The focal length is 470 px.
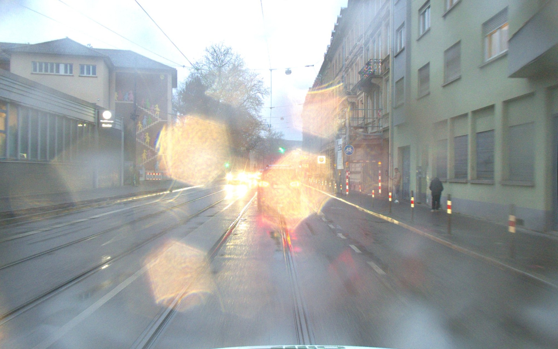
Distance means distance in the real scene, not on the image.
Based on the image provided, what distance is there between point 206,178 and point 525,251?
5364 centimetres

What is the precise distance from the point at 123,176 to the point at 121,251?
33.0 meters

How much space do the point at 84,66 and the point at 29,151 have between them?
32648 mm

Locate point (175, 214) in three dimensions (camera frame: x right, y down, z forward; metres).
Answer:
(-3.83, 1.44, 16.64)

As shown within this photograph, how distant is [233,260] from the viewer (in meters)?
8.20

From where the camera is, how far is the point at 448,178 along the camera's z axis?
61.5 ft

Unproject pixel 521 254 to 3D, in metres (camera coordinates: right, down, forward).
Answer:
(4.28, 1.42, 8.45)

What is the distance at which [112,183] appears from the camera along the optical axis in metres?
38.1

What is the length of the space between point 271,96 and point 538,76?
123ft

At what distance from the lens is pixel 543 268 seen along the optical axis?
7.63 metres

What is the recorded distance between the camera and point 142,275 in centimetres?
682

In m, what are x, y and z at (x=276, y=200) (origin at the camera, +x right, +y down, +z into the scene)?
(-0.29, 1.09, 18.81)

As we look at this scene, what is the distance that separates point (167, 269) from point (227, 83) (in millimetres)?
55072

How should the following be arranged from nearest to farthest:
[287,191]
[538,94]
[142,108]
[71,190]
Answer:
[538,94] < [287,191] < [71,190] < [142,108]

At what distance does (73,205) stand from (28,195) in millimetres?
6327

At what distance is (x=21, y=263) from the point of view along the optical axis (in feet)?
25.0

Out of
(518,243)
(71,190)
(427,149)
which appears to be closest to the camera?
(518,243)

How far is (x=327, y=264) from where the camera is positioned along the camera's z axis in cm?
794

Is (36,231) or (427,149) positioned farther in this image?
(427,149)

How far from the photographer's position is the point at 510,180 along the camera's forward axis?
45.3 feet

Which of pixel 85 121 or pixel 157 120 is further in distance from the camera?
pixel 157 120

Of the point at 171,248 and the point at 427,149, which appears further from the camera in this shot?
the point at 427,149

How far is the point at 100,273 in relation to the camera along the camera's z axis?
22.4 feet
